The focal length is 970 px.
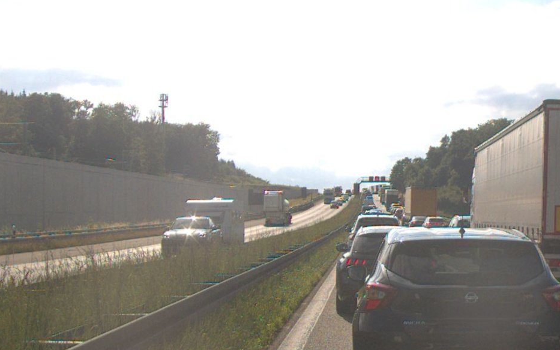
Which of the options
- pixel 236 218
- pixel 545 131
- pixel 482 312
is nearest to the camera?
pixel 482 312

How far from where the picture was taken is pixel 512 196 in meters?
25.2

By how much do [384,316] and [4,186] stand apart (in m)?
64.2

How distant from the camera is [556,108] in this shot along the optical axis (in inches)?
803

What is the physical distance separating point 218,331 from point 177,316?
1.40 feet

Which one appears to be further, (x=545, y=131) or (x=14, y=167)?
(x=14, y=167)

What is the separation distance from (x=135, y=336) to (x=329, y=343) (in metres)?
4.74

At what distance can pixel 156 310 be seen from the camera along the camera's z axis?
31.4 feet

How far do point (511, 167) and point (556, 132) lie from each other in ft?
15.2

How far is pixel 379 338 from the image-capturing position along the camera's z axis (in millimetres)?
7060

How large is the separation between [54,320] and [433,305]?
2830 mm

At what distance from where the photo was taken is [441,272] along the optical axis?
7072 millimetres

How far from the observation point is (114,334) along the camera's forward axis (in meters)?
6.91

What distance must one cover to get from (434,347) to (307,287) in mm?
13149

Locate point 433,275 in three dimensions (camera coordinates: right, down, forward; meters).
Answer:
(1.12, 0.70, 7.00)

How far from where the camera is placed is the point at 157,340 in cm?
831

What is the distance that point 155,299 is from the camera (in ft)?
32.4

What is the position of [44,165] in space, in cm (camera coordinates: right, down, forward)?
(-1780, -65, 7636)

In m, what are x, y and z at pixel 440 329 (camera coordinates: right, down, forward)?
(1.16, 1.06, 6.91)

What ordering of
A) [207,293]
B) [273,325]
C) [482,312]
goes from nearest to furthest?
[482,312], [207,293], [273,325]

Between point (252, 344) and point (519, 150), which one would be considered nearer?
point (252, 344)

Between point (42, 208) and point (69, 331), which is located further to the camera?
point (42, 208)

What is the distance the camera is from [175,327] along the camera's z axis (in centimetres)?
914
